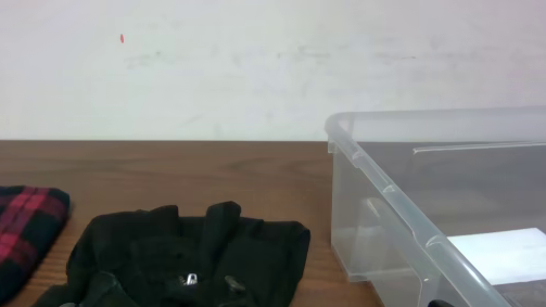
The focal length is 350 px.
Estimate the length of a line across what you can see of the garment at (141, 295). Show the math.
Actual size ≈ 18.6 cm
Endpoints: (42, 295), (292, 295)
Apparent size = 292 − 42 = 250 px
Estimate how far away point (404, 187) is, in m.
0.347
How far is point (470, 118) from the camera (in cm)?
32.8
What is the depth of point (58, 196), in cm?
40.2
